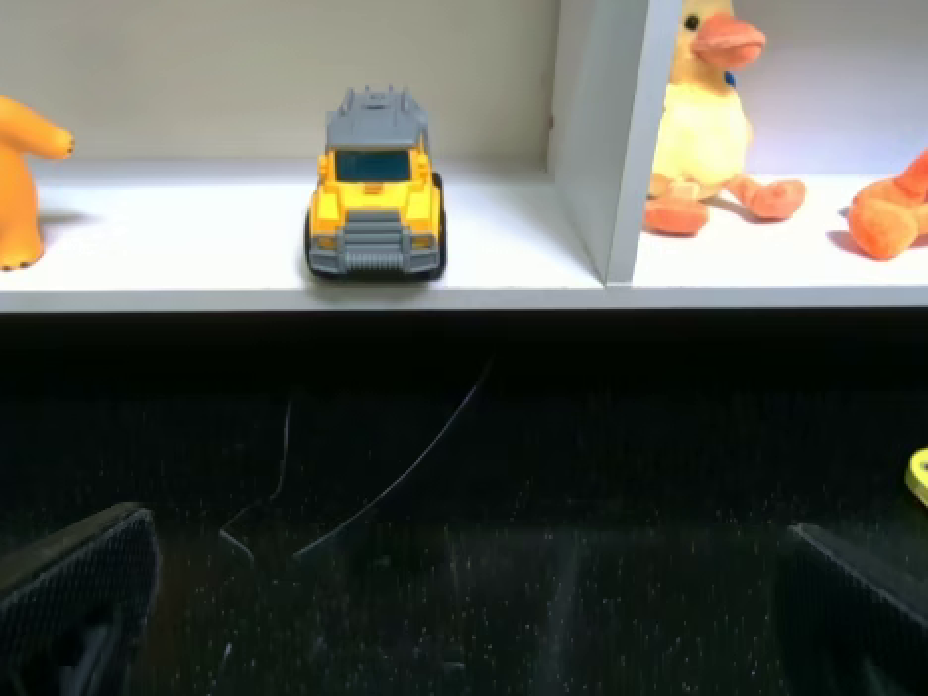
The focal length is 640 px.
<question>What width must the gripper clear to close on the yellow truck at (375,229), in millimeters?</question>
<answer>About 55 millimeters.</answer>
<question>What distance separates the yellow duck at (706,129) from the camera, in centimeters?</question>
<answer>Around 33.8 centimeters.</answer>
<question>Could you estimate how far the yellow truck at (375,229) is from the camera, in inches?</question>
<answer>Somewhere near 10.5 inches.</answer>
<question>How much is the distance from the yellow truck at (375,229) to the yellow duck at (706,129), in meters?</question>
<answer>About 0.195 meters apart.</answer>
